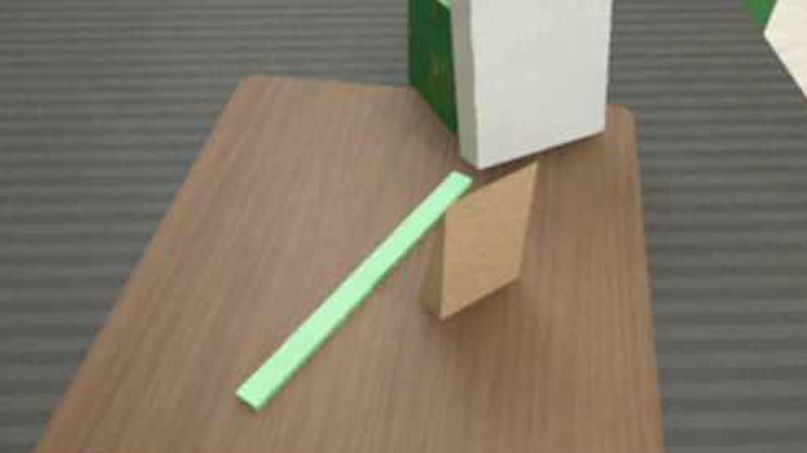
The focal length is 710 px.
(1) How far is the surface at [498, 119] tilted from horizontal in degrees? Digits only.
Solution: 76
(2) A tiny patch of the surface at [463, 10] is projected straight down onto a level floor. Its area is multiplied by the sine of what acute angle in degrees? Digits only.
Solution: 1
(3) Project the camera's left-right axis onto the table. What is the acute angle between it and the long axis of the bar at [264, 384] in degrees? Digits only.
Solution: 55
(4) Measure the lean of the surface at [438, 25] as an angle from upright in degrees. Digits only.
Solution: 0
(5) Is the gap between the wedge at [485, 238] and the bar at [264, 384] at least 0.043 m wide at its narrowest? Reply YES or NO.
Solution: NO.
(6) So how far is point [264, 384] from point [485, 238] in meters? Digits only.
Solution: 0.134
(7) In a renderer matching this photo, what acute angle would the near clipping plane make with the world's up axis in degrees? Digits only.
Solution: 44
